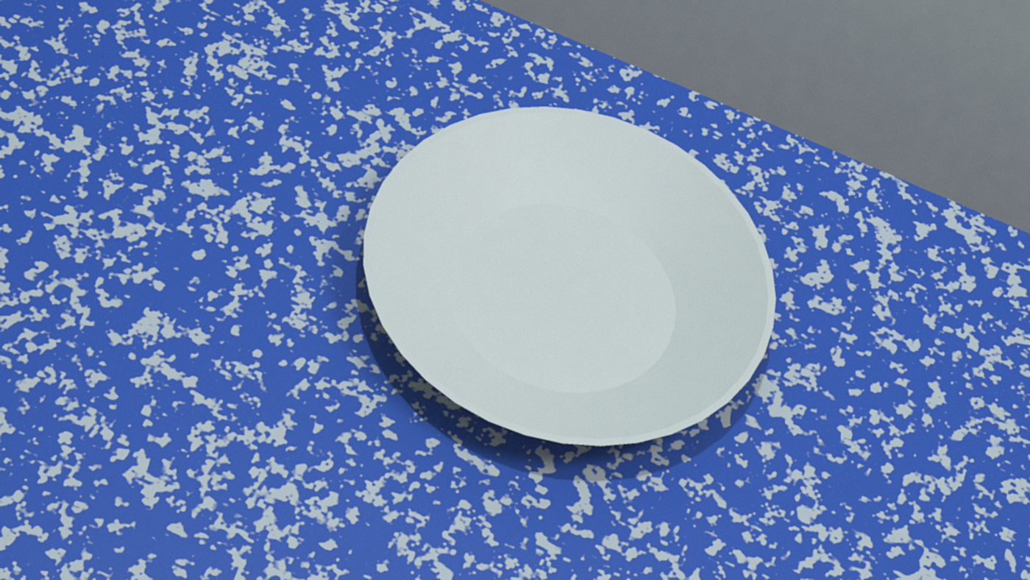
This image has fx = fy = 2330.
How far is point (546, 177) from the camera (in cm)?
93.8
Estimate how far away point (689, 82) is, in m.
1.19
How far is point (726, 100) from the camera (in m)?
1.19
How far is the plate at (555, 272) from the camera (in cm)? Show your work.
True size ≈ 16.1 cm
Opposite edges: (365, 229), (772, 322)
Size in the image = √((772 - 365)² + (322 - 229)²) = 417 px
Distance = focal length × true size / size in the image = 2330 × 16.1 / 417 = 90.0 cm
